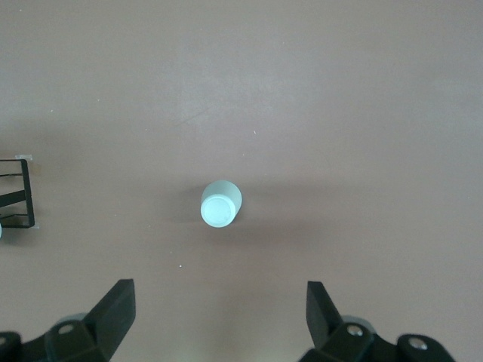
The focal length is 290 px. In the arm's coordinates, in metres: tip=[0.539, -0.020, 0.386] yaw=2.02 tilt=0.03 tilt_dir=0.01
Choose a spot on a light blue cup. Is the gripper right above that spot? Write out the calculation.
Light blue cup: pixel (222, 195)
Spot straight below the gripper: (237, 185)
Gap right in the image ~ -0.023 m
Gap up in the image ~ -0.004 m
Image right, in the arm's axes = (cos(yaw), sin(yaw)) = (cos(2.02), sin(2.02)) = (-0.434, 0.901)
Image up, in the arm's axes = (-sin(yaw), cos(yaw)) = (-0.901, -0.434)
Move = gap right * image right + gap up * image up = -0.023 * (-0.434, 0.901) + (-0.004) * (-0.901, -0.434) = (0.014, -0.019) m
Target = tip + move = (0.539, -0.020) + (0.014, -0.019) = (0.553, -0.039) m
Length of the move = sqrt(0.014**2 + (-0.019)**2) = 0.024 m
Lined up (within 0.02 m)? 0.024 >= 0.02, so no
